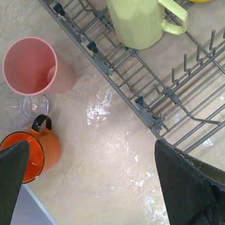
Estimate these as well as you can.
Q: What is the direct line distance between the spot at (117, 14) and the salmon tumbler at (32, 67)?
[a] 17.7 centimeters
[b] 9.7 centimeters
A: a
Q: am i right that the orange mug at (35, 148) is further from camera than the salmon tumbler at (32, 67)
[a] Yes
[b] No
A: a
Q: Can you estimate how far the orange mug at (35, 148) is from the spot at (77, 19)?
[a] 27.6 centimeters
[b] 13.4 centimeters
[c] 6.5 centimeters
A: a
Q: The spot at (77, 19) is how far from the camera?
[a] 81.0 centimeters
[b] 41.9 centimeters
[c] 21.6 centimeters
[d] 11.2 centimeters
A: b
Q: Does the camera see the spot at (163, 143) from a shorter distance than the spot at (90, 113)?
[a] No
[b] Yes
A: b
